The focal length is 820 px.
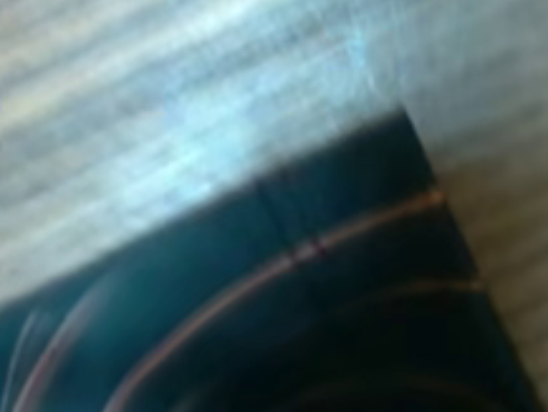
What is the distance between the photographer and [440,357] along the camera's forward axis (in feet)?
0.34

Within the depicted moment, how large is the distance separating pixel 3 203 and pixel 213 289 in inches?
1.23

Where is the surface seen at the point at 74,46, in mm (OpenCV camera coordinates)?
(-27, -21, 112)

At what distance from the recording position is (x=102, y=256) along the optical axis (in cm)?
11.2

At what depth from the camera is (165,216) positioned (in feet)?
0.36

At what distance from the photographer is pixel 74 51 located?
0.368ft

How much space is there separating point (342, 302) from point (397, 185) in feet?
0.06

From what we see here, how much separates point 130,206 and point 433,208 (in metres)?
0.04

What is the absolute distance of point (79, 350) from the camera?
0.367ft

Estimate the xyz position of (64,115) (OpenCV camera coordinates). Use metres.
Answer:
(-0.028, -0.012, 0.112)

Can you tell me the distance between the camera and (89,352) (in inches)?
4.39

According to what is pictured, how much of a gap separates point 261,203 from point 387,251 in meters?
0.02

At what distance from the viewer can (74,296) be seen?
0.11 meters

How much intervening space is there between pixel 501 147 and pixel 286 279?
0.03m

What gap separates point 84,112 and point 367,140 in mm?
38

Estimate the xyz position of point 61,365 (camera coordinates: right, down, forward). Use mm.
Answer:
(-29, 22, 112)

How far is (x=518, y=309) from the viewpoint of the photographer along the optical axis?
4.05 inches

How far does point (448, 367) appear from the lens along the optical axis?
0.10 meters
